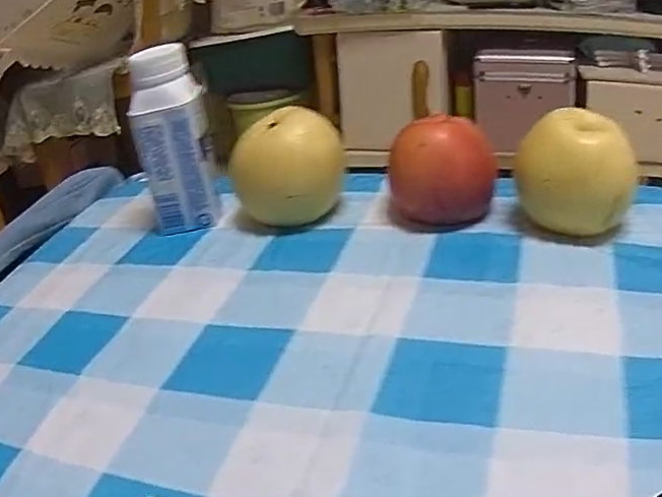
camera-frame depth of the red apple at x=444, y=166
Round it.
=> about 0.38 m
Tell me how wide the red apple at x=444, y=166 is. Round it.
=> about 0.07 m
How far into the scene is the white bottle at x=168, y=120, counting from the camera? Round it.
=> about 0.39 m
